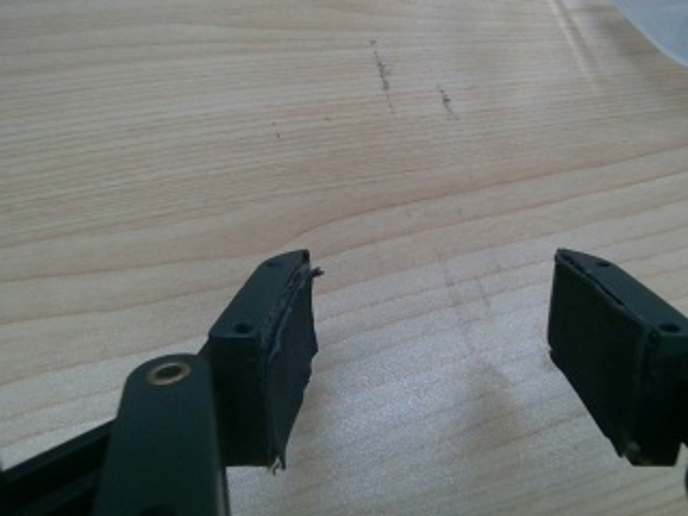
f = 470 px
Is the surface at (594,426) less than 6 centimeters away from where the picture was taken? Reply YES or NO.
NO.
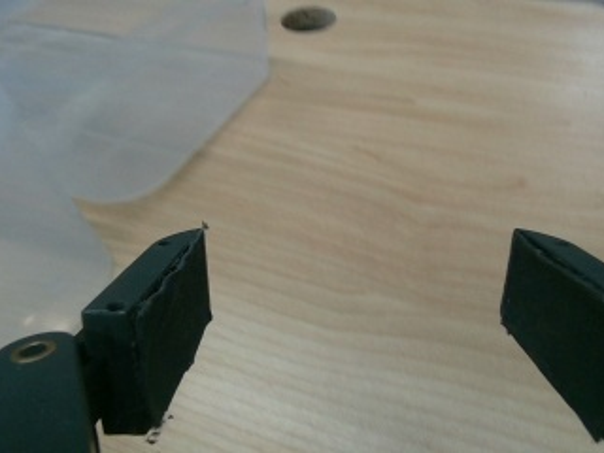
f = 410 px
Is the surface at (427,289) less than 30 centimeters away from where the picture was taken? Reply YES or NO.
YES.
